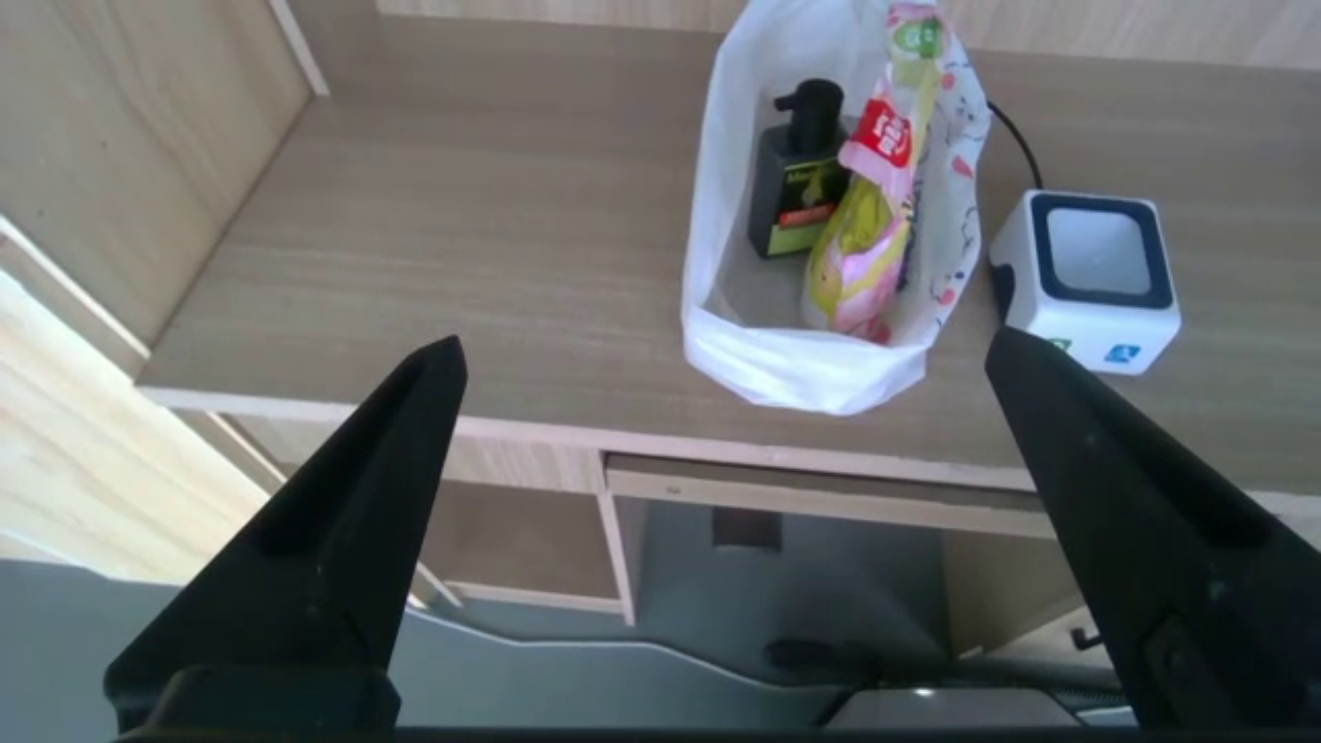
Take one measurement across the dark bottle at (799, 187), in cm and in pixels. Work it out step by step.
Physical span ≈ 12.3 cm
Edges: (792, 252), (813, 80)
Apparent span = √((813 − 792)² + (252 − 80)²) = 173 px
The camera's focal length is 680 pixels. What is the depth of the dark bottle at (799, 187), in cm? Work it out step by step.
Distance from the camera = focal length × physical span / apparent span = 680 × 12.3 / 173 = 48.3 cm
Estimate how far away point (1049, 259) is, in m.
0.44
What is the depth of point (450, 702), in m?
0.98
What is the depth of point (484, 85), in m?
0.63
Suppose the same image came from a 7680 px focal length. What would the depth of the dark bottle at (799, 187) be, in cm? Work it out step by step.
Distance from the camera = focal length × physical span / apparent span = 7680 × 12.3 / 173 = 546.0 cm
